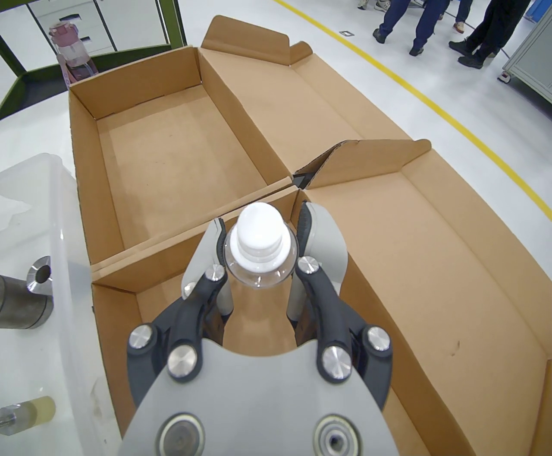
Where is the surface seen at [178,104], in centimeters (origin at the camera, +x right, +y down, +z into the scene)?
(-16.4, -20.7, 36.7)

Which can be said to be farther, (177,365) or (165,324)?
(165,324)

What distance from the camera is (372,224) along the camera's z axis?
8.56 inches

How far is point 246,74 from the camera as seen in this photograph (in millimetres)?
328

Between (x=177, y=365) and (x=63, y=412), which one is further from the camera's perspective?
(x=63, y=412)

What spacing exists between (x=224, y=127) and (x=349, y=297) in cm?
31.1

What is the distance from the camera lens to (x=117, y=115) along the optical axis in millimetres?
356

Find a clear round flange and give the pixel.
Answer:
(259,243)

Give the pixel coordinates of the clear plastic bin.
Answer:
(43, 182)

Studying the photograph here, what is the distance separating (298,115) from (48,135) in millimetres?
444

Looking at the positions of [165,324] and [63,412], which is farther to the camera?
[63,412]

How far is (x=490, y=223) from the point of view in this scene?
0.261 metres

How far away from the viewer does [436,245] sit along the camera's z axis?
238mm

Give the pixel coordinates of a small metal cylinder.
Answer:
[22,303]

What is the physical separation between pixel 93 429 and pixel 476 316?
33.6cm

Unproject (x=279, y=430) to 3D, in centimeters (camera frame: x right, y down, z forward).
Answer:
(0.2, 4.9, 4.5)

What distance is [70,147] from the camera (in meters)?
0.332

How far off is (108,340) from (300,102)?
385 mm

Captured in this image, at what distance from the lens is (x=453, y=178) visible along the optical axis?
289 mm

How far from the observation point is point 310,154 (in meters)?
0.252
